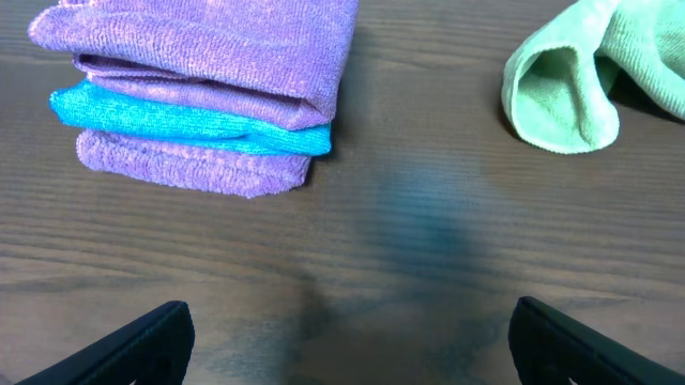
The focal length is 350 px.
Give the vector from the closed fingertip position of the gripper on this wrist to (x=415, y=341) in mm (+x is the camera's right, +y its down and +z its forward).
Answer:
(36, 41, 79)

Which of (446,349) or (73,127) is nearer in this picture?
(446,349)

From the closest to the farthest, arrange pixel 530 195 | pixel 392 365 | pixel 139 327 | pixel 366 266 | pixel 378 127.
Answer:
pixel 139 327 < pixel 392 365 < pixel 366 266 < pixel 530 195 < pixel 378 127

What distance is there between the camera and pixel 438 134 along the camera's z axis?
0.802 ft

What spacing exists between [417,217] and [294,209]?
0.248 ft

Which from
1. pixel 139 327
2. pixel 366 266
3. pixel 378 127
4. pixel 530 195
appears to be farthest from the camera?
pixel 378 127

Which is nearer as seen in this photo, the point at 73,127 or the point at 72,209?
the point at 72,209

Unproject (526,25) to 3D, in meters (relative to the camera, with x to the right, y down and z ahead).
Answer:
(0.162, -0.151, 0.310)

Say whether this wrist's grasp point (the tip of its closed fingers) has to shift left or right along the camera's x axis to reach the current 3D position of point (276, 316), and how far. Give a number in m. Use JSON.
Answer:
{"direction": "left", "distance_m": 0.035}

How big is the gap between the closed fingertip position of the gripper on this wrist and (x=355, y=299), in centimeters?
9.4

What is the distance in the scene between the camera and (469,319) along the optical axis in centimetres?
17.9

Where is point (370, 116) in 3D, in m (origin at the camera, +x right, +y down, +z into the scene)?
(0.018, -0.057, 0.255)

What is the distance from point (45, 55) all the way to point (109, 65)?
7.70 inches

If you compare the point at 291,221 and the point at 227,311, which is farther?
the point at 291,221

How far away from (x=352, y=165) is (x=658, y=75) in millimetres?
212

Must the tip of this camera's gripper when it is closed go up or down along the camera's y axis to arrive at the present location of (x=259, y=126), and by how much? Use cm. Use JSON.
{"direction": "up", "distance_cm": 7.1}

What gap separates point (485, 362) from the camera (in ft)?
0.553

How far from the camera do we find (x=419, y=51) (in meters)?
0.293

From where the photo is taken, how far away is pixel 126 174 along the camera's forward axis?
0.224 metres

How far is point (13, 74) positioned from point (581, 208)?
0.445m

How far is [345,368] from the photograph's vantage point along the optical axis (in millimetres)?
169

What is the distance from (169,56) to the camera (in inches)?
6.21

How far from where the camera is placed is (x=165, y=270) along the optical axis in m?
0.197

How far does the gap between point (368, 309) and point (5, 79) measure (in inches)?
13.75

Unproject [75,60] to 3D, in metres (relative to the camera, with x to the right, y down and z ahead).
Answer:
(-0.142, -0.070, 0.181)

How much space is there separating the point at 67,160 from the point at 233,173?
12.8 cm

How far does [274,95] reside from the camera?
0.184m
